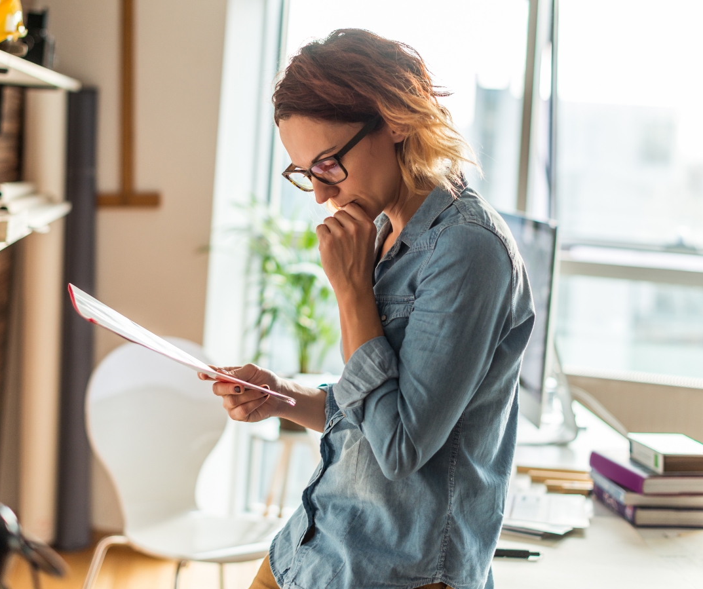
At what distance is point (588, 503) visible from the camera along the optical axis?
1586 millimetres

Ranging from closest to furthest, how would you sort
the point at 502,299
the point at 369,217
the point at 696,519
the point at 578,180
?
the point at 502,299 < the point at 369,217 < the point at 696,519 < the point at 578,180

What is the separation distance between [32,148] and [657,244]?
2.62 m

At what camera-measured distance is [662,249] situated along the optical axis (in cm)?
300

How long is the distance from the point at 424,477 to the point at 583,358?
245 cm

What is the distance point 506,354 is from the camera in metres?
0.87

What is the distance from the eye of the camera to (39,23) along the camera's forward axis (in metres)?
2.12

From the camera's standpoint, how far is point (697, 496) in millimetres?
1508

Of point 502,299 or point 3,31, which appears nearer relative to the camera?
point 502,299

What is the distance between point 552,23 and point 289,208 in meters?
1.44

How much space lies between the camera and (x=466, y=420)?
885 mm

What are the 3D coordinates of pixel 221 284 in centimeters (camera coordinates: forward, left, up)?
(282, 55, 4)

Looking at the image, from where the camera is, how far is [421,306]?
0.83m

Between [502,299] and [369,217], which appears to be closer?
[502,299]

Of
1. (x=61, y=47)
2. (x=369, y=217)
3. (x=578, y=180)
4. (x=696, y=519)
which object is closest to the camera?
(x=369, y=217)

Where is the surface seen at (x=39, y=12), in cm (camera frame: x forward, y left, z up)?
(212, 98, 89)

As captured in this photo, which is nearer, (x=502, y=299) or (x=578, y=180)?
(x=502, y=299)

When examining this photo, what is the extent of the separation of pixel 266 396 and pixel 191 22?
6.34ft

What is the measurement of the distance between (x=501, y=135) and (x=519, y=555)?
7.19ft

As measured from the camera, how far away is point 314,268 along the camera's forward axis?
2695 millimetres

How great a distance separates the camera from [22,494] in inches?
103

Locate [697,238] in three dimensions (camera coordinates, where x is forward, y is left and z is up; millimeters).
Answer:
(3005, -1545, 249)

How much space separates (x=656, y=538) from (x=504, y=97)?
215cm
